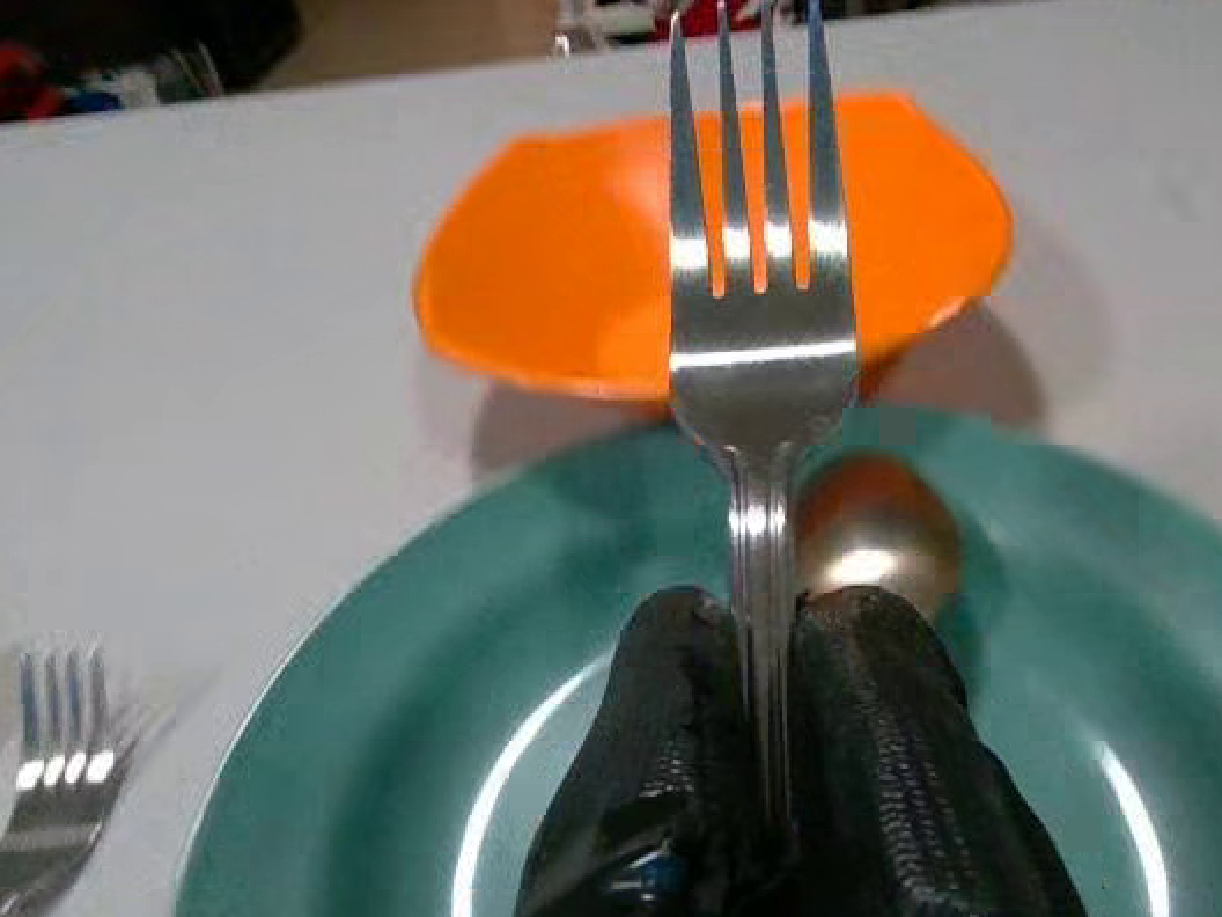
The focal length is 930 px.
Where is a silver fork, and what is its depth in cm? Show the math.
Location: (764, 360)
Edge pixels: (676, 415), (841, 415)
Span in the image = 841 − 676 = 165 px
True span ≈ 2.1 cm
Distance from the camera = focal length × true span / span in the image = 930 × 2.1 / 165 = 11.8 cm
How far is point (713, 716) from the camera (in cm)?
7.4
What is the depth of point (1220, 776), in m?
0.167
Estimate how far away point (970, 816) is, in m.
0.062
